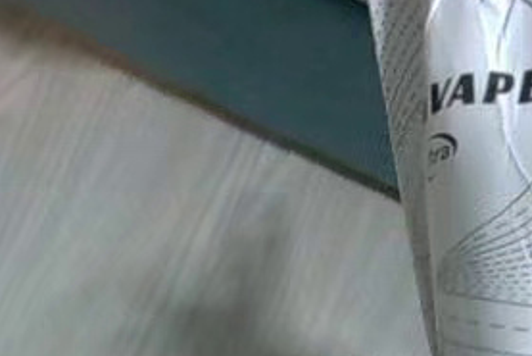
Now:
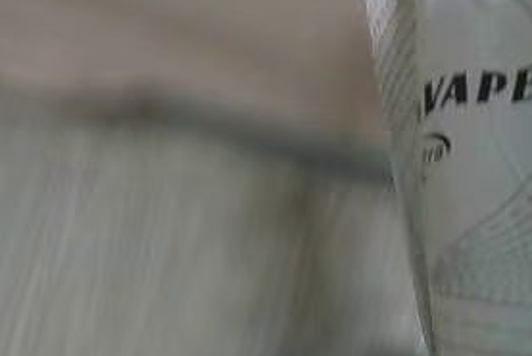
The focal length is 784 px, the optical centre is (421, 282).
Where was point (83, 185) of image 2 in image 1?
out of view
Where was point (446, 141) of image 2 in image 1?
moved
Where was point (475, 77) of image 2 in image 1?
moved
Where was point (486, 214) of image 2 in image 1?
moved
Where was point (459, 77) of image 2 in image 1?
moved
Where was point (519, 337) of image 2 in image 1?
moved
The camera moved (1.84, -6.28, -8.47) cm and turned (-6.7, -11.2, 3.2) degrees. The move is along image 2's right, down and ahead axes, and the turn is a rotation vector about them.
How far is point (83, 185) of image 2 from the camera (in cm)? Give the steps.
Match in image 1: out of view, so can't triangulate
Depth by eye ≈ 57.3 cm
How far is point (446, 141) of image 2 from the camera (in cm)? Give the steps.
Match in image 1: it moved, so can't triangulate
Depth by eye ≈ 6.6 cm
